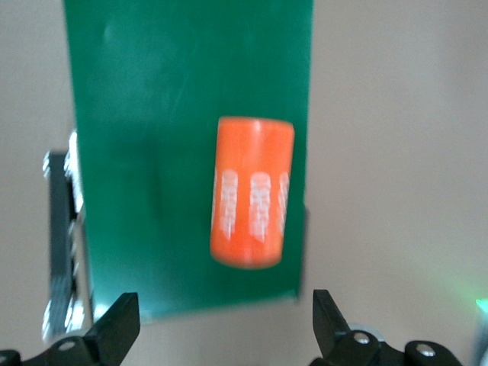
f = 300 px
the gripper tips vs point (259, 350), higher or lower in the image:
higher
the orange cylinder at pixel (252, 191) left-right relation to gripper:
right
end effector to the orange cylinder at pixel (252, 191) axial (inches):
0.6
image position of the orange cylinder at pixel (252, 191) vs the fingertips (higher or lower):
higher
